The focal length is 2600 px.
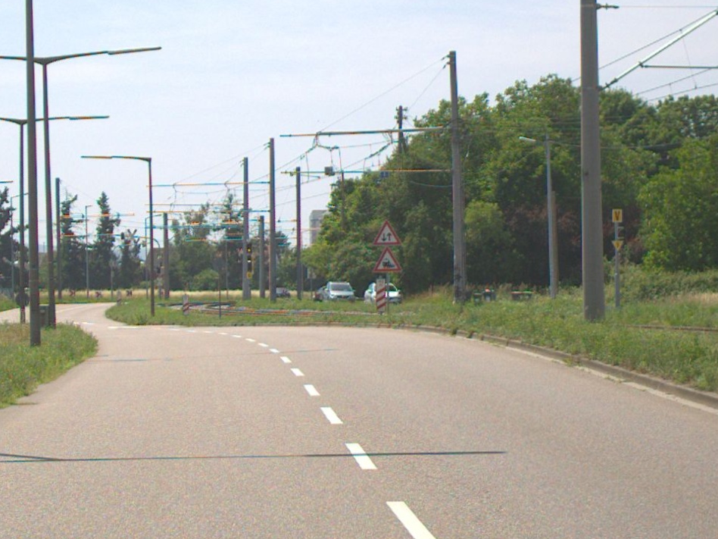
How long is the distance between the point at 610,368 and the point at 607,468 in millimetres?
15085

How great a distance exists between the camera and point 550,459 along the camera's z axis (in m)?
20.6

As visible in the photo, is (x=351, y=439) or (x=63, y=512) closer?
(x=63, y=512)

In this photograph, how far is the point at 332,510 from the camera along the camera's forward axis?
16494mm

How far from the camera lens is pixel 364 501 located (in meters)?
17.2

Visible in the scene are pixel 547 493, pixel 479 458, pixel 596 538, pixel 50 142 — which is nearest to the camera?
pixel 596 538

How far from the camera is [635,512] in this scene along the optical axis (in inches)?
645

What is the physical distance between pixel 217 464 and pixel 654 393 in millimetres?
9965

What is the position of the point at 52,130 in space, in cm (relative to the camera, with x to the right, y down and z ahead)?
(-635, -286, 5360)

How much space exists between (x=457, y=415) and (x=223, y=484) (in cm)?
801

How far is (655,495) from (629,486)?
0.78m

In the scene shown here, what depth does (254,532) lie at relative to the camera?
15.2 meters

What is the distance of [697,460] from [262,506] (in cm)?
491

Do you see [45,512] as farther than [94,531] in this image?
Yes

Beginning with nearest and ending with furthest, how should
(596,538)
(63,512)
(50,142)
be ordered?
1. (596,538)
2. (63,512)
3. (50,142)

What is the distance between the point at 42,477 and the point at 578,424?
22.4ft

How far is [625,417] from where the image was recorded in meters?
25.4

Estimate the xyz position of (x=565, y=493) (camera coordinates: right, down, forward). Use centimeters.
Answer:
(140, 151, 1764)

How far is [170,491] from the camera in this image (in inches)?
705

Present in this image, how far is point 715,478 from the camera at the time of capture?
18902mm

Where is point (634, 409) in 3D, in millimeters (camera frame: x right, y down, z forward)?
(2803, 1426, 26662)

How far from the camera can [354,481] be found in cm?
1882

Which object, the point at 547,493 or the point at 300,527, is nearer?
the point at 300,527
